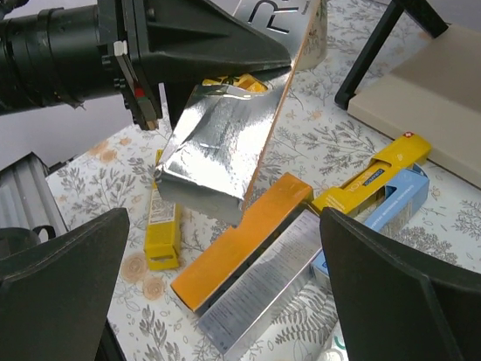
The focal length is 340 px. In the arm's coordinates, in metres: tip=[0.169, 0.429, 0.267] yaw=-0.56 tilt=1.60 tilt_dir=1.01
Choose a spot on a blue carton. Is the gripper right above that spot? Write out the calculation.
Blue carton: at (406, 190)
Spot straight below the gripper: (284, 358)
Error right in the picture ≈ 0.151 m
Error up in the picture ≈ 0.144 m
Picture right, in the arm's axes = (cos(yaw), sin(yaw)) = (cos(-0.56), sin(-0.56)) = (0.847, -0.531)
Picture up, in the arm's axes = (-sin(yaw), cos(yaw)) = (0.531, 0.847)
Move = error right × picture right + error up × picture up = 0.151 × (0.847, -0.531) + 0.144 × (0.531, 0.847) = (0.204, 0.042) m
Goal = tip + move = (0.169, 0.429) + (0.204, 0.042) = (0.373, 0.471) m
Length of the move = √(0.204² + 0.042²) = 0.208 m
Lined up (within 0.02 m)? 0.208 ≥ 0.02, so no
